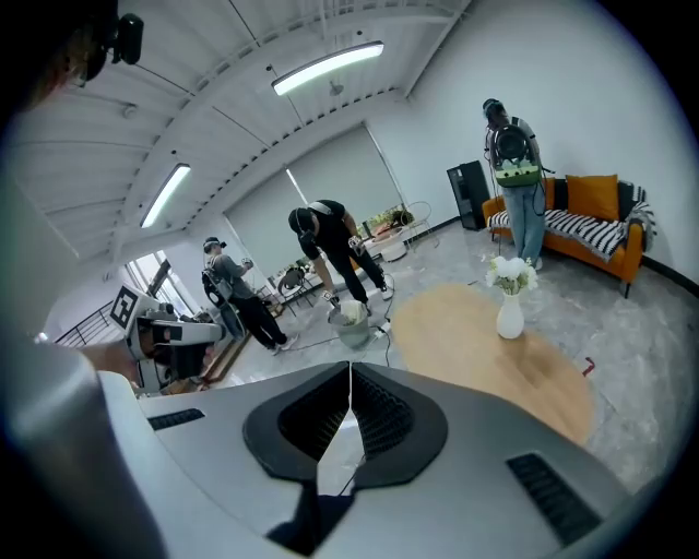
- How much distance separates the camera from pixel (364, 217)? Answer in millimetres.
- The depth is 3166 mm.
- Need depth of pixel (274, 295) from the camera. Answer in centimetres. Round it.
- About 346 cm from the camera.
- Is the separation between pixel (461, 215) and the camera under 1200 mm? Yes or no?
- No.
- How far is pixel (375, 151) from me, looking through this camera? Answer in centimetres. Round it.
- I'd estimate 262 cm.
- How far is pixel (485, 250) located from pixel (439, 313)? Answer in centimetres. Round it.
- It's about 164 cm.
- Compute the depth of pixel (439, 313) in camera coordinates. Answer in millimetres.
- About 750 mm.
